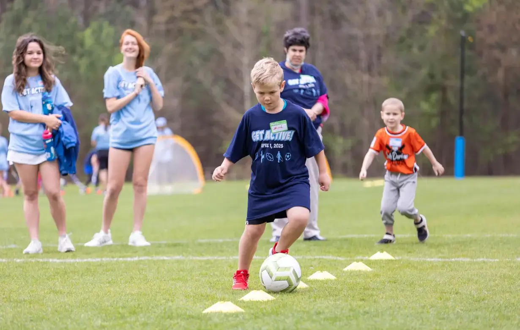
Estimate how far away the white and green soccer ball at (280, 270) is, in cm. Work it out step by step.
Opposite edges: (259, 273), (301, 273)
True size across the line of sight: about 27.7 cm
Apparent size = 301 - 259 = 42 px
Focal length: about 1440 px
Depth = focal length * true size / apparent size = 1440 * 27.7 / 42 = 949.7 cm
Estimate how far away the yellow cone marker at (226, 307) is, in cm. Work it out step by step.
Opposite edges: (202, 311), (244, 311)
True size across the line of sight: about 23.9 cm
Apparent size = 244 - 202 = 42 px
Depth = focal length * true size / apparent size = 1440 * 23.9 / 42 = 819.4 cm
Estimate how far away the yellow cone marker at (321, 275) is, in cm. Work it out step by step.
Opposite edges: (307, 277), (336, 277)
True size across the line of sight: about 21.3 cm
Apparent size = 336 - 307 = 29 px
Depth = focal length * true size / apparent size = 1440 * 21.3 / 29 = 1057.7 cm
